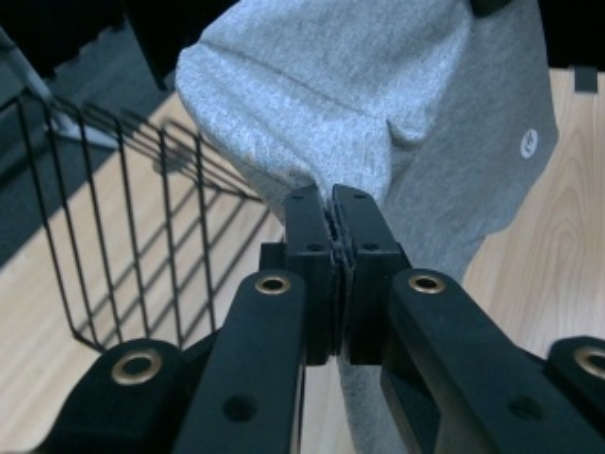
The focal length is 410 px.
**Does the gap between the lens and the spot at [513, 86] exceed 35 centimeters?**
No.

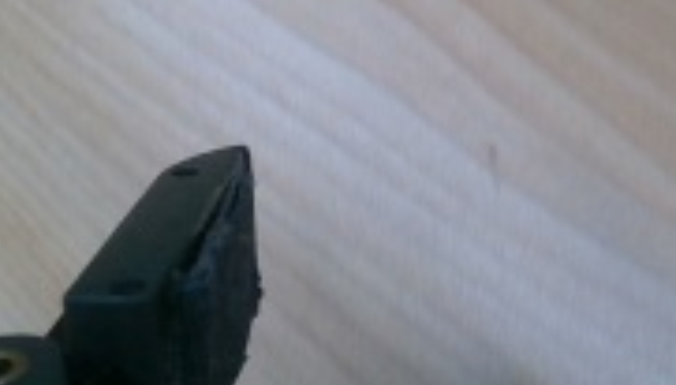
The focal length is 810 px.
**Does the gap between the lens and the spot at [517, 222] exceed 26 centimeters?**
No.

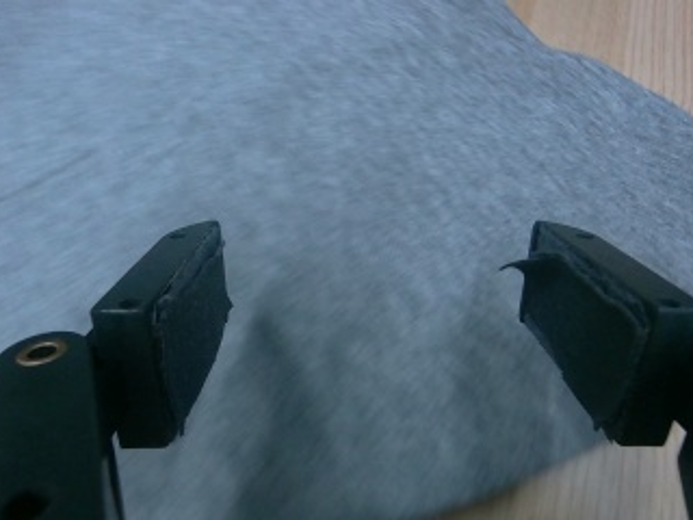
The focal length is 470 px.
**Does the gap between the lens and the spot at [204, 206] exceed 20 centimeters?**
No.

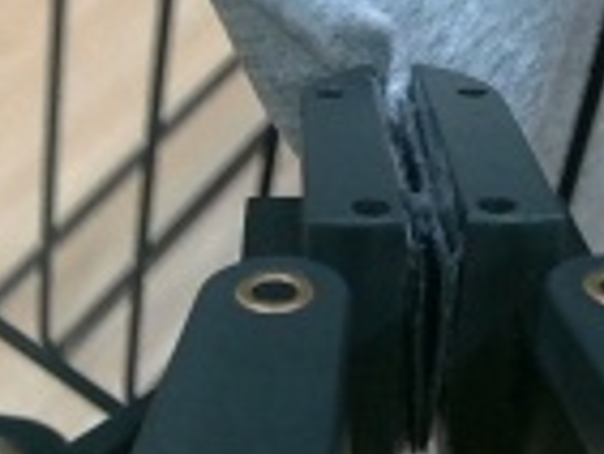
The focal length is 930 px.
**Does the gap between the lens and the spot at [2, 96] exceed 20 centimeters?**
Yes.

